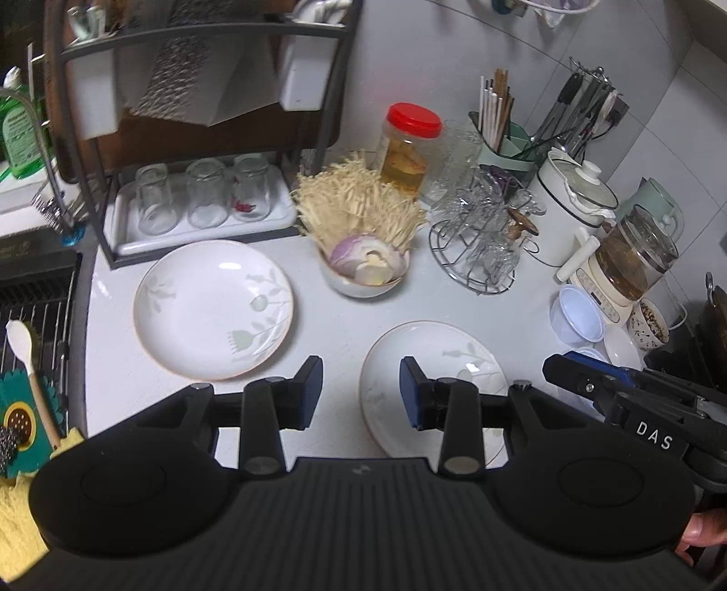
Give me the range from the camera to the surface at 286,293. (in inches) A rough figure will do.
around 15 inches
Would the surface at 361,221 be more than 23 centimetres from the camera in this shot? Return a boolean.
true
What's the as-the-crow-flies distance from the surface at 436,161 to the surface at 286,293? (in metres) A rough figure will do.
around 0.35 metres
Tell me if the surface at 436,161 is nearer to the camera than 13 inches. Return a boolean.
false
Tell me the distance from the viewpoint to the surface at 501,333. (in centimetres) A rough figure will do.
around 48 centimetres
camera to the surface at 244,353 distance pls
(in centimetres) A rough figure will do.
around 35 centimetres
